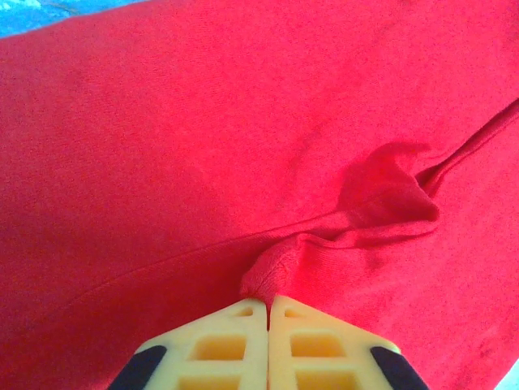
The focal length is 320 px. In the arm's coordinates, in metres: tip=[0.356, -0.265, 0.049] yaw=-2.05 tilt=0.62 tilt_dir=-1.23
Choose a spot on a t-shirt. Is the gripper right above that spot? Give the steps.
T-shirt: pixel (203, 137)
Where the gripper would land: (238, 291)
Error right in the image: about -0.012 m
Error up in the image: about 0.055 m
Image right, in the arm's axes = (cos(yaw), sin(yaw)) = (cos(-2.05), sin(-2.05)) = (-0.461, -0.887)
Image up, in the arm's axes = (-sin(yaw), cos(yaw)) = (0.887, -0.461)
Move = error right * image right + error up * image up = -0.012 * (-0.461, -0.887) + 0.055 * (0.887, -0.461) = (0.054, -0.015) m
New position = tip + move = (0.356, -0.265) + (0.054, -0.015) = (0.410, -0.280) m
Distance to move = sqrt(0.054^2 + (-0.015)^2) = 0.056 m
Lined up (within 0.02 m)? 0.056 >= 0.02, so no
